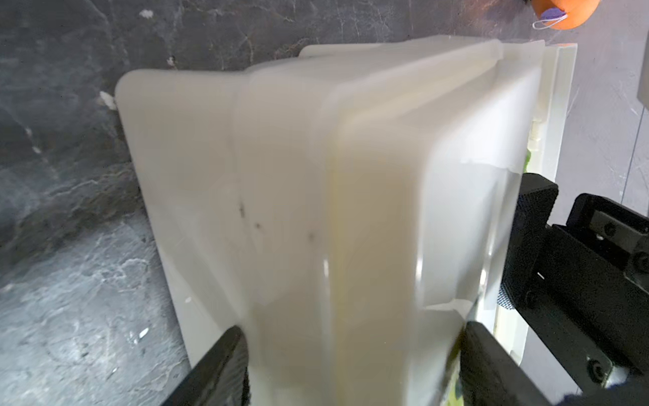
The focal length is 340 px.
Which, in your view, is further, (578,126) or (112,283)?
(578,126)

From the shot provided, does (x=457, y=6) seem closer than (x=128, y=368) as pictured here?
No

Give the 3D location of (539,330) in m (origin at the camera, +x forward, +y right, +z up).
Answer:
(0.162, 0.103, -0.056)

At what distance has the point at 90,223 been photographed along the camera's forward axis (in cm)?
10.4

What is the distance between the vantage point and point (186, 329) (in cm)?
12.5

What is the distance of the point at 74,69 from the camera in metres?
0.090

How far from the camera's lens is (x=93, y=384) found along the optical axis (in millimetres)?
118

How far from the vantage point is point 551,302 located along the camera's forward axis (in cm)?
15.4

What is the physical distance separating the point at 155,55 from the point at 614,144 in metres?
0.724

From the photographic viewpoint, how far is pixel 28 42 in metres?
0.082

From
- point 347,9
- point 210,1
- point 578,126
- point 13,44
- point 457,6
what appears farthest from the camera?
point 578,126

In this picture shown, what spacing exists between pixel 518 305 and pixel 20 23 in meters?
0.212

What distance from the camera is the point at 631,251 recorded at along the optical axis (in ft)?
0.425

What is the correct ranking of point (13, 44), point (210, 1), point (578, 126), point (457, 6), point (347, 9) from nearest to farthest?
point (13, 44)
point (210, 1)
point (347, 9)
point (457, 6)
point (578, 126)

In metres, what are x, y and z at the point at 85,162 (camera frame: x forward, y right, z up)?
(0.098, -0.065, 0.011)

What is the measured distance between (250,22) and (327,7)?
0.045 meters

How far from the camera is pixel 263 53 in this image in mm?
130

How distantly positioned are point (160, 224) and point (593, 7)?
58.3 centimetres

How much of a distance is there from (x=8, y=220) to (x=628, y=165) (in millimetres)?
768

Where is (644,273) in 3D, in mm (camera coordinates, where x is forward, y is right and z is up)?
(120, 119, -25)

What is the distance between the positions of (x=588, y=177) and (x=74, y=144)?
754mm

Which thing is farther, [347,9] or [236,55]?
[347,9]

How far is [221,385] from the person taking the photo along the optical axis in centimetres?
8.8
